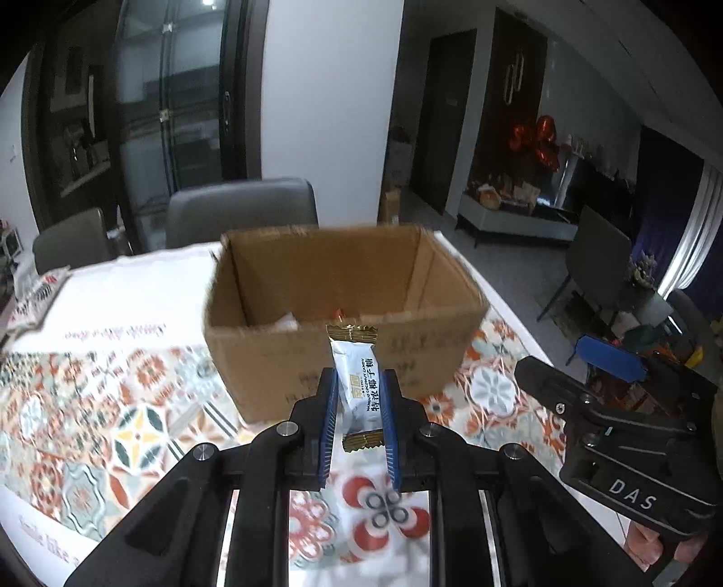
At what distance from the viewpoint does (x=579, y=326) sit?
1.551 metres

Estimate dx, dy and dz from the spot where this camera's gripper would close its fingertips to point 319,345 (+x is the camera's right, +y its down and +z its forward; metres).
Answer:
(-0.027, -0.007, 0.068)

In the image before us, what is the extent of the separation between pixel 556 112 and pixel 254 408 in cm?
329.7

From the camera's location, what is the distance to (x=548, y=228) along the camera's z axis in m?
2.241

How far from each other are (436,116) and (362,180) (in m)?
2.115

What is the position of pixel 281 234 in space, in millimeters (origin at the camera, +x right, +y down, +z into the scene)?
(-82, -78, 285)

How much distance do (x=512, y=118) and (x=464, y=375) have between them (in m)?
2.574

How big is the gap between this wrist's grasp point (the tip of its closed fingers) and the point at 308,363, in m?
0.089

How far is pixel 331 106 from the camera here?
1.004 metres

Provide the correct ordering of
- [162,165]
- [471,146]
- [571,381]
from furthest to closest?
[471,146] → [162,165] → [571,381]

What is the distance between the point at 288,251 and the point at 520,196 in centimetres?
263.9

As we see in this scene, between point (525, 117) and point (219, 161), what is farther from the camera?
point (525, 117)

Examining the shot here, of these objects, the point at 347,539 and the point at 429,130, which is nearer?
the point at 347,539

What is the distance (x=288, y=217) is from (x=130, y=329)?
41.7cm

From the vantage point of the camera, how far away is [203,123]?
3.152ft

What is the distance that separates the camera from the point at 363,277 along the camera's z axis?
0.350m

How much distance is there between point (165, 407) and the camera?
26.5 cm

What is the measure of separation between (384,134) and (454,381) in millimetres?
1231

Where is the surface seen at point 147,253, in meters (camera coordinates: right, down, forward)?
(-1.289, -0.332, 1.328)

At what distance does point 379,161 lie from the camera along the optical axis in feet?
4.075

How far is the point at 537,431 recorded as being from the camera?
0.281m

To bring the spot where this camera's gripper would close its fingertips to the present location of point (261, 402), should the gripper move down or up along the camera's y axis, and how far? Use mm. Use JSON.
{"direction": "down", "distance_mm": 54}

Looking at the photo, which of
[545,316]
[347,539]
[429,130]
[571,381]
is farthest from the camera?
[429,130]

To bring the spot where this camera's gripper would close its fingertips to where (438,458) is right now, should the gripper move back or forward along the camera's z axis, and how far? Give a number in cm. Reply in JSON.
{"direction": "back", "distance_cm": 6.3}

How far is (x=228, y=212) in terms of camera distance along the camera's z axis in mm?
571

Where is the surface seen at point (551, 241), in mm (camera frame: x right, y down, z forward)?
(2115, -719, 2440)

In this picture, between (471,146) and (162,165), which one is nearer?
(162,165)
